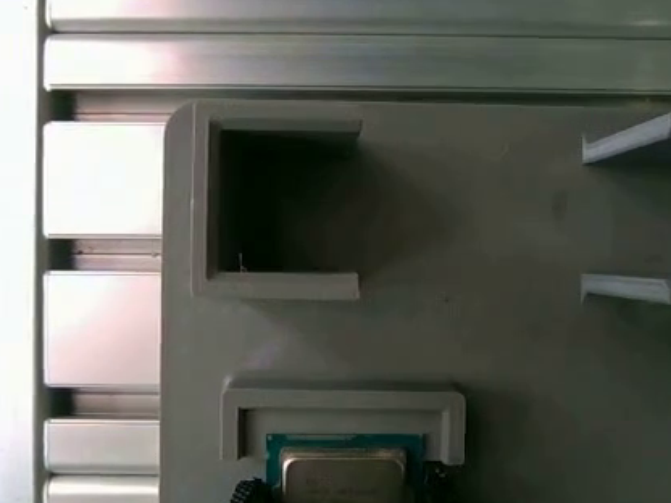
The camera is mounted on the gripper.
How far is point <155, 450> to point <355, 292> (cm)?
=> 8.1 cm
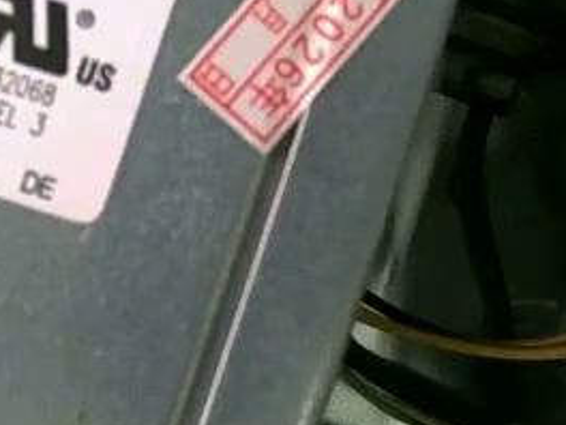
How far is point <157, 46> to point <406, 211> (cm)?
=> 16.4 cm
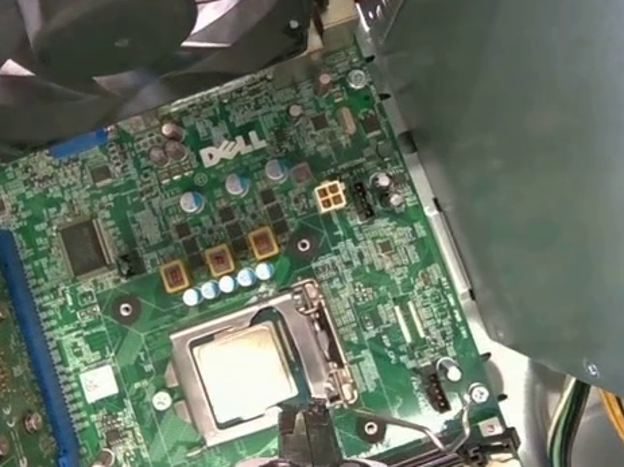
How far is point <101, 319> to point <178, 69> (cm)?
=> 10.9 cm
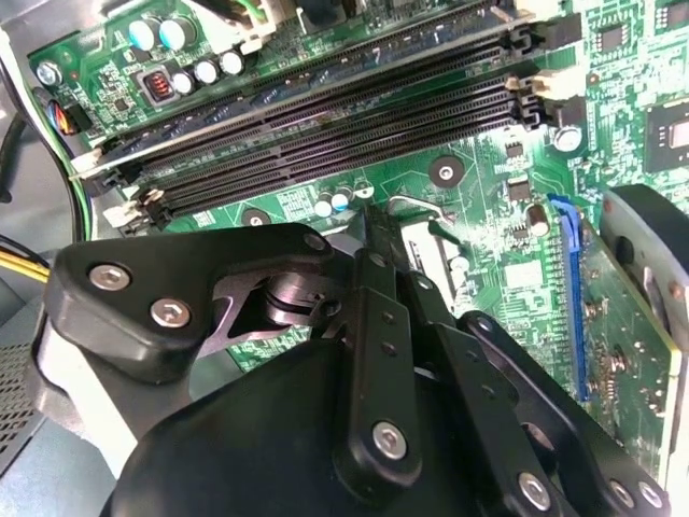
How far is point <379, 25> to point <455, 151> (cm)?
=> 4.7 cm
